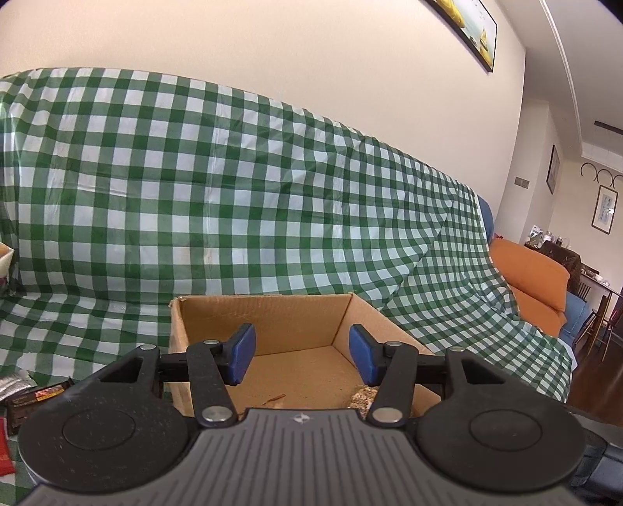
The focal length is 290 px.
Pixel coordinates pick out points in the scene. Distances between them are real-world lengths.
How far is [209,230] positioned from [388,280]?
1.515 ft

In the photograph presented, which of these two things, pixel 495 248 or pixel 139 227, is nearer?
pixel 139 227

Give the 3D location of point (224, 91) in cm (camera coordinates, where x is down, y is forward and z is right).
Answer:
(-36.0, 52.2, -16.8)

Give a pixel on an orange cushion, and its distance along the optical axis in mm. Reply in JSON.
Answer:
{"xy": [534, 273], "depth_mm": 1045}

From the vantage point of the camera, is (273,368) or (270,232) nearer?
(273,368)

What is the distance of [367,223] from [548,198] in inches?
140.24

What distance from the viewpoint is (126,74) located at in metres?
0.40

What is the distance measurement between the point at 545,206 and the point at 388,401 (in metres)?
4.00

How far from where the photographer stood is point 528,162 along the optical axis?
2.26 m

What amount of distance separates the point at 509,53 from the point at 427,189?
1538 mm

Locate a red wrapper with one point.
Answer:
(2, 448)

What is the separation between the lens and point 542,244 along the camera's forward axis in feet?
7.74

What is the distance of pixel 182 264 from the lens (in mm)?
498

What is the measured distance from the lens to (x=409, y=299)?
0.79m

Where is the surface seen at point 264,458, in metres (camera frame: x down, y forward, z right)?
(0.038, 0.046, -0.008)

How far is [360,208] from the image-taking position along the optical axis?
0.75 m

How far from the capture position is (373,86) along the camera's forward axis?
0.81 m

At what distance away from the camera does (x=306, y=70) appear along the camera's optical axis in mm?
677

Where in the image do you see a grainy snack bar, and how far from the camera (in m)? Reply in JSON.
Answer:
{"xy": [362, 397], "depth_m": 0.338}

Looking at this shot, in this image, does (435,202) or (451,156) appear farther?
(451,156)

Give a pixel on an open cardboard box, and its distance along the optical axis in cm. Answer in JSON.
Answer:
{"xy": [273, 327], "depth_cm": 41.0}
